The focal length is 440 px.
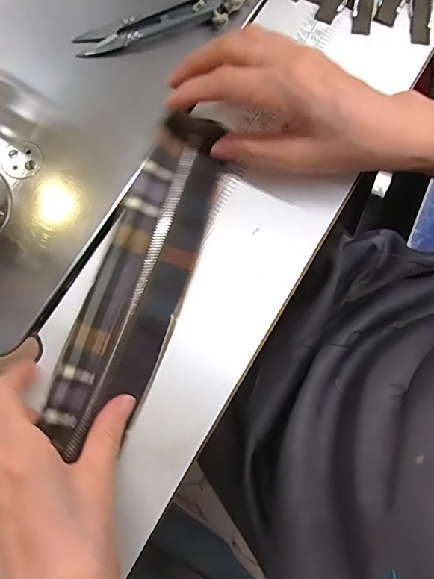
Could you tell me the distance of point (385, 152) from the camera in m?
0.254

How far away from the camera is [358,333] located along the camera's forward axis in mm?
353

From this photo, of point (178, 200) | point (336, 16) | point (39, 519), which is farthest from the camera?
point (336, 16)

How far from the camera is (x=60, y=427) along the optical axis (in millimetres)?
256

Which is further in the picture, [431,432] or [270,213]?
[270,213]

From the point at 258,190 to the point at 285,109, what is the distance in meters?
0.066

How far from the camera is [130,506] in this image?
0.247m

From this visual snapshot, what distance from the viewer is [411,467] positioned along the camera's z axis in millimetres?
201

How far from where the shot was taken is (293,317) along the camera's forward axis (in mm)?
389

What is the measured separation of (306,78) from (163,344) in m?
0.167

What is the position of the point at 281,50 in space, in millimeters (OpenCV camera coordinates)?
(36, -131, 242)

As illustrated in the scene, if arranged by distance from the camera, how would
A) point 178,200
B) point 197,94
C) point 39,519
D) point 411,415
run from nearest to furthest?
point 39,519 < point 411,415 < point 197,94 < point 178,200

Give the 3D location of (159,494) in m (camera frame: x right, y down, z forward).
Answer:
(-0.033, 0.117, 0.254)

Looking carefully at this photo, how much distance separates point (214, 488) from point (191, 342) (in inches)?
9.19

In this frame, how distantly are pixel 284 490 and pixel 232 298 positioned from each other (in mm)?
142

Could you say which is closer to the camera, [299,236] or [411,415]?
[411,415]

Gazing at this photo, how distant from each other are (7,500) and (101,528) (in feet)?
0.142

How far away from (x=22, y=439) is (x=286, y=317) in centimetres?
24.5

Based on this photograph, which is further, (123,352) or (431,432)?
(123,352)

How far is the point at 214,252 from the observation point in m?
0.282

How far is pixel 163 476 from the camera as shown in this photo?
0.847 ft

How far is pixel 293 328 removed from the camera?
0.385 metres

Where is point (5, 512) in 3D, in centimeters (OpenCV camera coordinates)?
(-8.9, 9.4, 18.6)
